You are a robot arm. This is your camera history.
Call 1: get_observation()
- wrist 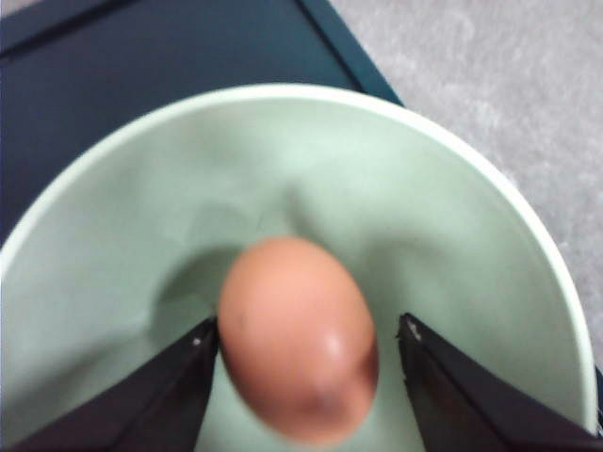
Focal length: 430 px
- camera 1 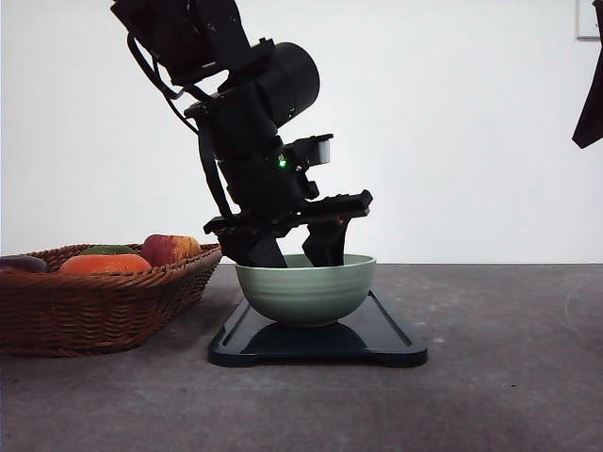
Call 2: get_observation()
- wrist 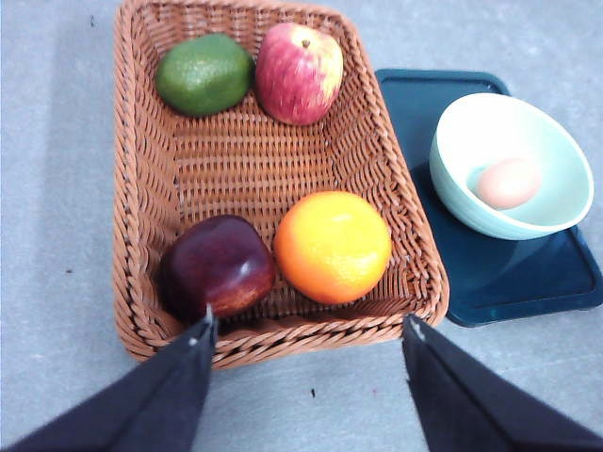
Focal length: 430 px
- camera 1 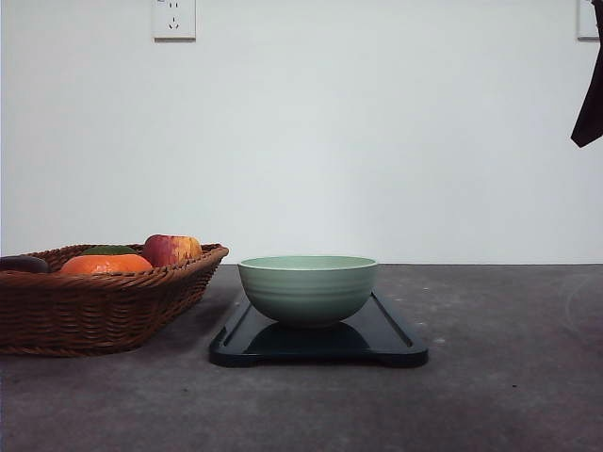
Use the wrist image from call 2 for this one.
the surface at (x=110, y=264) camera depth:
30 centimeters
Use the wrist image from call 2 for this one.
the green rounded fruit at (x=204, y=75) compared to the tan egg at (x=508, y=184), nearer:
The green rounded fruit
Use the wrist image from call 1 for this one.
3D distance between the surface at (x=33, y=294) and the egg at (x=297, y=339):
6 centimeters
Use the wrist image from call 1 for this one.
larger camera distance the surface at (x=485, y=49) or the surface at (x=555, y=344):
The surface at (x=485, y=49)
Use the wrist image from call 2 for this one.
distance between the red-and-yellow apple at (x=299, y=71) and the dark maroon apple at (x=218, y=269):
17 centimeters
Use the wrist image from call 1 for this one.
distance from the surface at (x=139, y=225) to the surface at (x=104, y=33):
9 centimeters
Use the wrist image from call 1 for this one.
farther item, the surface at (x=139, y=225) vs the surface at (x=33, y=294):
The surface at (x=139, y=225)
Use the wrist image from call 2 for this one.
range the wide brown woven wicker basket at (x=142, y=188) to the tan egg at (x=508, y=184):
31 centimeters
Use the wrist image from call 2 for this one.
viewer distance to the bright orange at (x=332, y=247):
26 centimeters
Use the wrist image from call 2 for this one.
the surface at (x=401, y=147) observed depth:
41 centimeters
